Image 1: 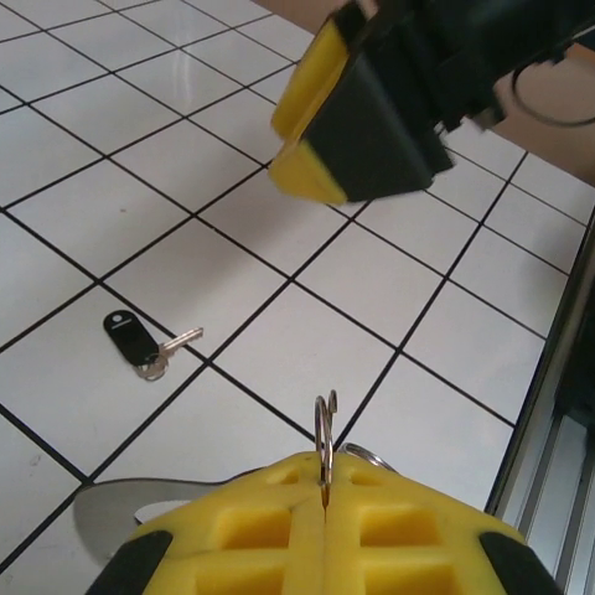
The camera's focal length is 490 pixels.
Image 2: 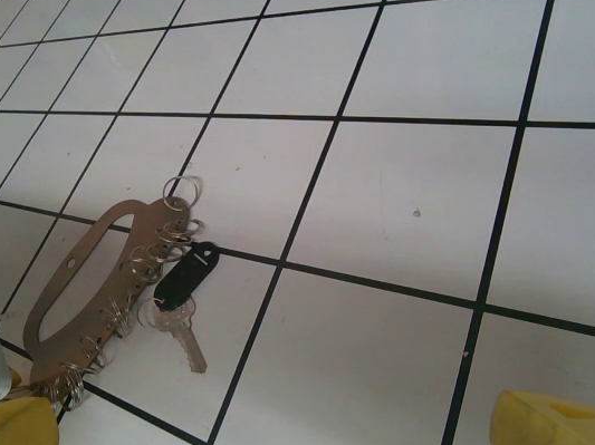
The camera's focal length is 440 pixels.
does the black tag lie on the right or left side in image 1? Left
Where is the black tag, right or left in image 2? Left
